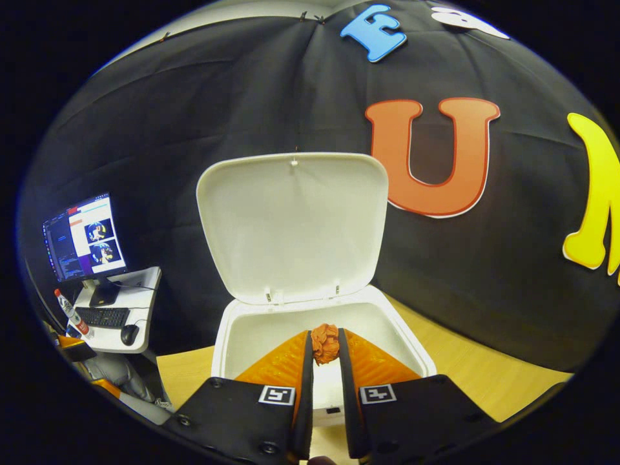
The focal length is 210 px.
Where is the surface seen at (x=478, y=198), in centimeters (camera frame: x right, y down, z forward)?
(32.0, -7.8, 29.5)

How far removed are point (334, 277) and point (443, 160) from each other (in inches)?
14.00

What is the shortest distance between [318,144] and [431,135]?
0.423 m

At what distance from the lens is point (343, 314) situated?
0.282 meters

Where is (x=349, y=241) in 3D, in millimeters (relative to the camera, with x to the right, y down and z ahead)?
(46, 12, 242)

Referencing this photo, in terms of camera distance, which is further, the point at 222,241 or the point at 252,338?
the point at 252,338

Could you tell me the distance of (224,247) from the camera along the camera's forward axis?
215 millimetres

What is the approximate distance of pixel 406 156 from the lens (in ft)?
1.400

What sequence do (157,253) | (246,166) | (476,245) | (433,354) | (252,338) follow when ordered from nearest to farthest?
1. (246,166)
2. (252,338)
3. (476,245)
4. (433,354)
5. (157,253)

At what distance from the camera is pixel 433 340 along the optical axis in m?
0.403

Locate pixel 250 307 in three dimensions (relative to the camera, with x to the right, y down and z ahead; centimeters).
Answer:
(-8.3, 11.4, 25.6)

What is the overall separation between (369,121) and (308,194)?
18.01 inches

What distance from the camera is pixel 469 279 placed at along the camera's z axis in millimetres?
326

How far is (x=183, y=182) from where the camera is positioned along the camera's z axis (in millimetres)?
752

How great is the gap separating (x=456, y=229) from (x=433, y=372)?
0.333 meters

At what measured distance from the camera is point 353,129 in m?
0.548

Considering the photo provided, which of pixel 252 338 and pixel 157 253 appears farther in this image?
pixel 157 253

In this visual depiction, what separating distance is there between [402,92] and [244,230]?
0.525 meters

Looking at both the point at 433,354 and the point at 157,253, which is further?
the point at 157,253

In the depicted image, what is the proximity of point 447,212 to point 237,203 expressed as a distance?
39.4cm

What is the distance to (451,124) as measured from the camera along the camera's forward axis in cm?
30.2

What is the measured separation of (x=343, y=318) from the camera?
11.27 inches

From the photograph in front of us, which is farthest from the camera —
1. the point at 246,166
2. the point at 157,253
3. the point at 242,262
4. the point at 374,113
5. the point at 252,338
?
the point at 157,253
